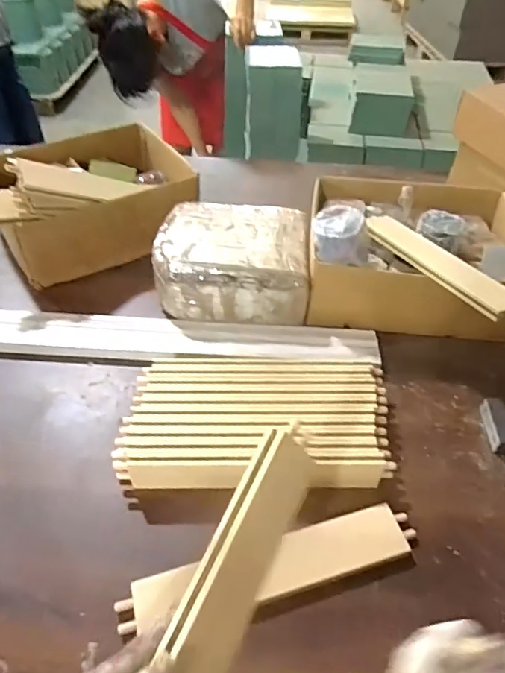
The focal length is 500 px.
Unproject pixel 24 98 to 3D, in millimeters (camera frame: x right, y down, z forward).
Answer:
(-1007, -1054, 2206)

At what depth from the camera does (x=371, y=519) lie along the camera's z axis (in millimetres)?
549

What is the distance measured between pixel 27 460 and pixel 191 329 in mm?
278

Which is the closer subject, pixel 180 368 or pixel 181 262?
pixel 180 368

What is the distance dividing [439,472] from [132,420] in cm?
37.5

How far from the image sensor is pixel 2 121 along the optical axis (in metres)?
2.11

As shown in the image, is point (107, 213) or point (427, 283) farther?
point (107, 213)

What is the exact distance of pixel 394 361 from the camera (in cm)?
74.6

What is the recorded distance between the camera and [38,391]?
0.68 m

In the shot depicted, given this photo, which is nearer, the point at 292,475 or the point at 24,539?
the point at 292,475

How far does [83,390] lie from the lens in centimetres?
68.4

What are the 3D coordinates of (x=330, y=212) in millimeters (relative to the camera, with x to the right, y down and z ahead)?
(110, -175, 698)

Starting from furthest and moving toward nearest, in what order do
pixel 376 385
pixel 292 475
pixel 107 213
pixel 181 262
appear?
pixel 107 213 → pixel 181 262 → pixel 376 385 → pixel 292 475

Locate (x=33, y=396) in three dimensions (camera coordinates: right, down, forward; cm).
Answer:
(-29.1, 8.0, 67.1)

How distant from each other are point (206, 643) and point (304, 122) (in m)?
1.48

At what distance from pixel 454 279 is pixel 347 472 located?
0.29 meters

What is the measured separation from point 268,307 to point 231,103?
3.499 feet

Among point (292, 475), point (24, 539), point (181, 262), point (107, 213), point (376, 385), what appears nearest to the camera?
point (292, 475)

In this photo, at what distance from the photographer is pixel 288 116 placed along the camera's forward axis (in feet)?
4.34

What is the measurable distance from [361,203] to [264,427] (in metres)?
0.43

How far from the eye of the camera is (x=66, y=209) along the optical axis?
75.4 centimetres

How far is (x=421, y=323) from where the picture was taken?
28.67 inches

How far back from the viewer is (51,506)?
57.9cm
